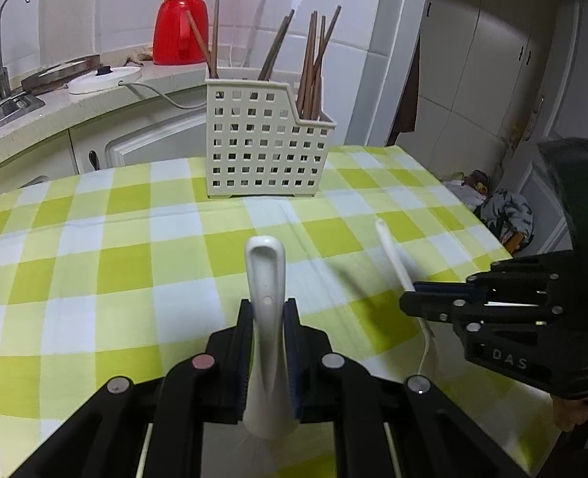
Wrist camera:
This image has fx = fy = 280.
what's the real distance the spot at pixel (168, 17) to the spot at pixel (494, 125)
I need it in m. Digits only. 2.247
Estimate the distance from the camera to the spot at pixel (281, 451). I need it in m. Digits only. 0.150
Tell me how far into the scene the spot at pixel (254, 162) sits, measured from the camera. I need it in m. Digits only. 0.306
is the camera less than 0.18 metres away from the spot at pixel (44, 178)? No.
